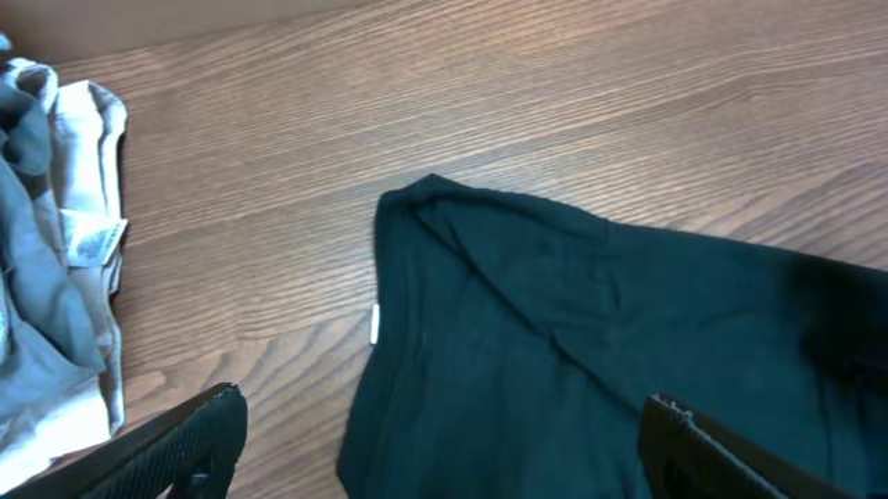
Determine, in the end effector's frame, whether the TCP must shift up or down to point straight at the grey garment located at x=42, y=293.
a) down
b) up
a)
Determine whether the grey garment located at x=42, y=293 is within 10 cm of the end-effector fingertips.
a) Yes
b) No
b)
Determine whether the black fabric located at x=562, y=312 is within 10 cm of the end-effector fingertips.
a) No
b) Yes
a)
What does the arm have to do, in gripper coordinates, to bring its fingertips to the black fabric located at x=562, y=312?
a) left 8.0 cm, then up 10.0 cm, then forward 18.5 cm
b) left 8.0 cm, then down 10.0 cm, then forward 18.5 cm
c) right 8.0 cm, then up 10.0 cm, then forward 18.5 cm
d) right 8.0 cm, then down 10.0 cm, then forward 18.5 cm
d)
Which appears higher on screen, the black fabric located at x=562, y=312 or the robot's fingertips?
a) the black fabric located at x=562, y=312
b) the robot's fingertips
a)
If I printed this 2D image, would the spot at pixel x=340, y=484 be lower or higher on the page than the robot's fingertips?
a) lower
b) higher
a)
